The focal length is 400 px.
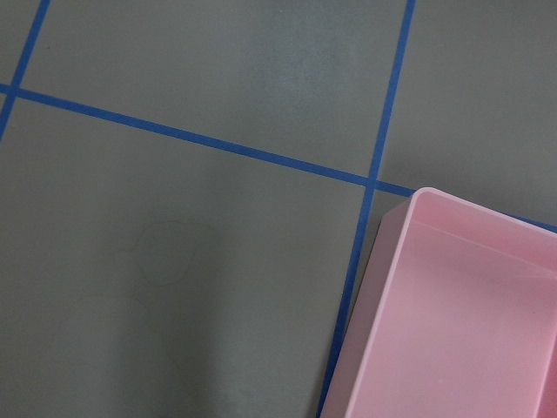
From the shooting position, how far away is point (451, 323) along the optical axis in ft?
1.428

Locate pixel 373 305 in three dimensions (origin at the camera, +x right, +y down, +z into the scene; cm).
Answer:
(8.2, 8.5, 34.9)

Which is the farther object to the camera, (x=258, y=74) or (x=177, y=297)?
(x=258, y=74)

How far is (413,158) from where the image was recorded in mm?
457

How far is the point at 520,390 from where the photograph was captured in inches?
16.99

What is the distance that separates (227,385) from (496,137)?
1.336 ft

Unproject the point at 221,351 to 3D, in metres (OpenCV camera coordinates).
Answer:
(-0.060, 0.149, 0.419)

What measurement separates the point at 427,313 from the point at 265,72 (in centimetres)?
32.2

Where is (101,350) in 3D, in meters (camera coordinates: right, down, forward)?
(-0.182, 0.146, 0.411)

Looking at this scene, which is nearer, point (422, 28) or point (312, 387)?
point (312, 387)

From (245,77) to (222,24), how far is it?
0.068 m

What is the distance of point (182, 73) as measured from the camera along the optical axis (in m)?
0.450

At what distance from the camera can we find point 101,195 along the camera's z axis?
429 mm

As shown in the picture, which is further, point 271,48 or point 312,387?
point 271,48

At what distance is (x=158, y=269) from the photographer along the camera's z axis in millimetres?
424

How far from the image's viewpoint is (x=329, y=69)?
1.516 ft

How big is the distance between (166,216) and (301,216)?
0.145 metres

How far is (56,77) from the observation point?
0.440m

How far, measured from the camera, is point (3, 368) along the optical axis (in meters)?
0.403

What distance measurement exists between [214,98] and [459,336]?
373 mm

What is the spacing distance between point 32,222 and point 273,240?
0.254 meters
